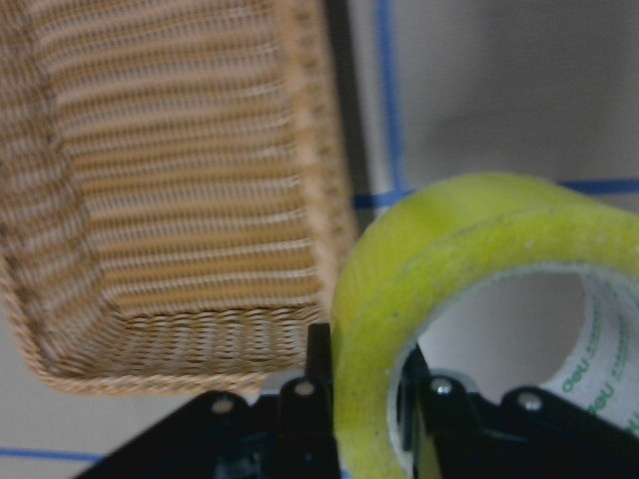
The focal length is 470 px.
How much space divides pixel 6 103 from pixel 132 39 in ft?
0.312

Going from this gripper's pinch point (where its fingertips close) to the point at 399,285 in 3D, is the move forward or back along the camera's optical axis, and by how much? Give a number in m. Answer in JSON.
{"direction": "back", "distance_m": 0.042}

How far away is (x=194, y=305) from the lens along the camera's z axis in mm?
352

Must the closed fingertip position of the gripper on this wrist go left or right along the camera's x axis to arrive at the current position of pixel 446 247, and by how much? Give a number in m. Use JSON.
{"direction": "right", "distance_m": 0.018}

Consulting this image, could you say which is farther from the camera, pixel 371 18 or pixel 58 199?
pixel 58 199

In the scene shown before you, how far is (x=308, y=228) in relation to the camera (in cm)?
32.2

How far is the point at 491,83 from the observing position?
0.931 feet

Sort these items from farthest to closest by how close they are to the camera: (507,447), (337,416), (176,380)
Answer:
(176,380)
(337,416)
(507,447)

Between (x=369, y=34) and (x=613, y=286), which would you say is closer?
(x=613, y=286)

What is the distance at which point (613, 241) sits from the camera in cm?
11.3

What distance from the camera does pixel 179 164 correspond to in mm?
323

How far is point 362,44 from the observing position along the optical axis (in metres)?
0.289

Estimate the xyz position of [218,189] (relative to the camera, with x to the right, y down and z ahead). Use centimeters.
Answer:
(-7.6, -3.4, 32.5)

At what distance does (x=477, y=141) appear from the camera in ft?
0.969

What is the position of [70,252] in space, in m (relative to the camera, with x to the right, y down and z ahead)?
(-0.189, 0.011, 0.343)

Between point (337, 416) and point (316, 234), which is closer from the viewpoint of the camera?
point (337, 416)

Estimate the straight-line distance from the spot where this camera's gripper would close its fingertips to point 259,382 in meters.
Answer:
0.157

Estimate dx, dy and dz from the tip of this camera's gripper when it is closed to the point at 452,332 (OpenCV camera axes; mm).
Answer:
(79, 30, 179)

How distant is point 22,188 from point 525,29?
337 millimetres

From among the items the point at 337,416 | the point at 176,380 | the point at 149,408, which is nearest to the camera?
the point at 337,416

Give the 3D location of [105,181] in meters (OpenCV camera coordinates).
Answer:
(-0.160, -0.041, 0.335)

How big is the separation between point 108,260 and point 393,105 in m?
0.238

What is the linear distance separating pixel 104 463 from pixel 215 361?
0.237m

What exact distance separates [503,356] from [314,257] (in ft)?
0.508

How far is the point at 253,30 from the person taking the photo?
289 mm

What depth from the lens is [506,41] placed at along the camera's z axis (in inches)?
10.85

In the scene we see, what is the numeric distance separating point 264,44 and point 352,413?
240 millimetres
